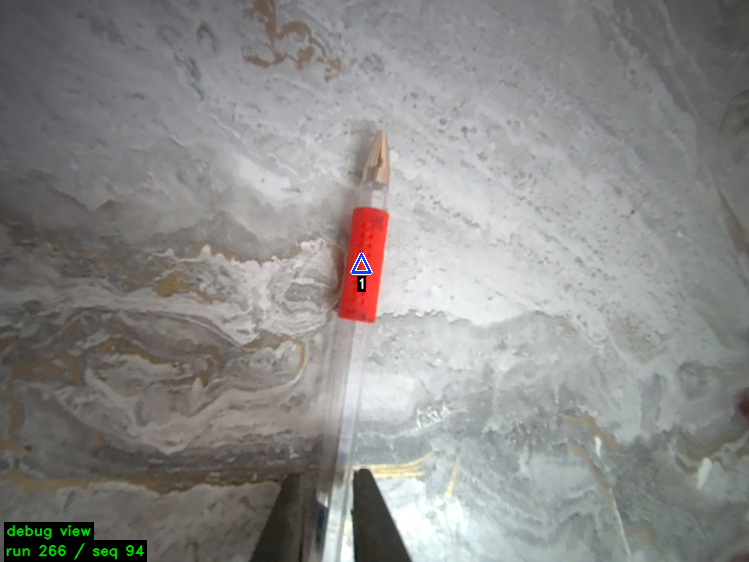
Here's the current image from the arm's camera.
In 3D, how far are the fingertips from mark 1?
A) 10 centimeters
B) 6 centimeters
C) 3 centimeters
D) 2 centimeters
B

